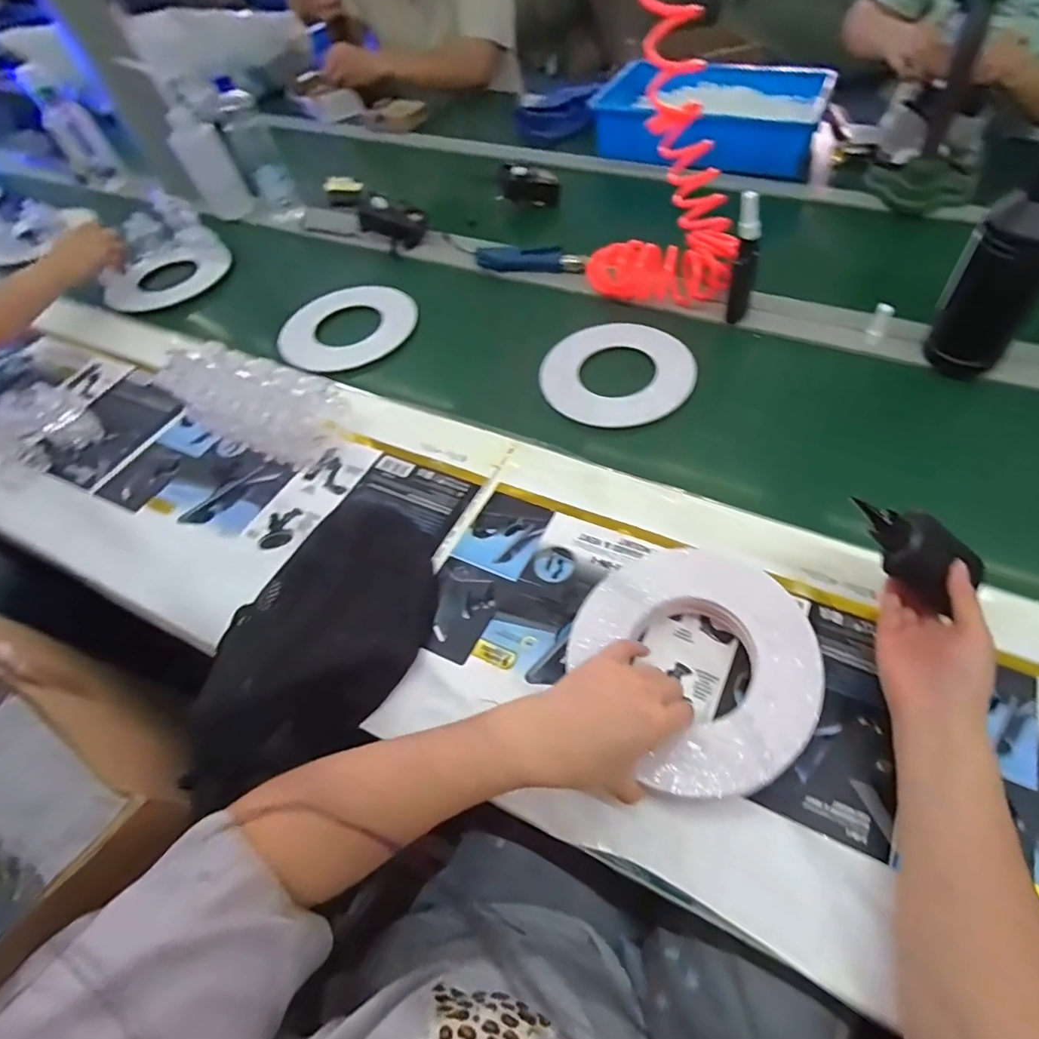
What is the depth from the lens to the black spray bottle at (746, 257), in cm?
67.1
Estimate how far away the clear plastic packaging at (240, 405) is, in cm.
64.6
